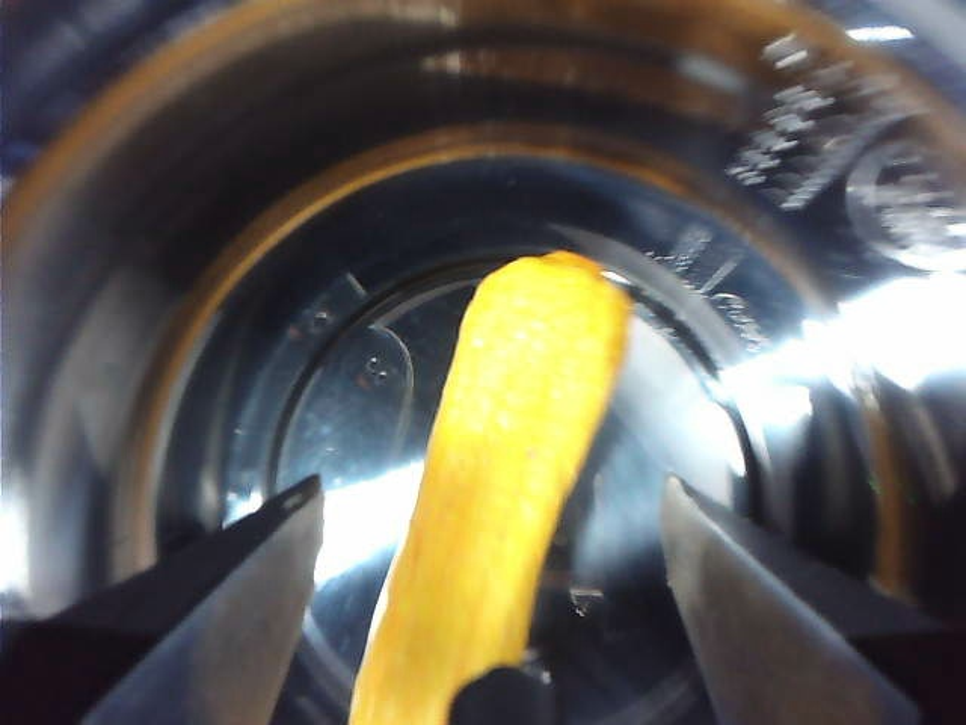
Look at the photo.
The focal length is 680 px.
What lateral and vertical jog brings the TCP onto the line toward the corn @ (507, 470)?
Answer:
3 millimetres to the right, then 2 millimetres up.
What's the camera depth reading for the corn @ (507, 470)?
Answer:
About 138 millimetres.
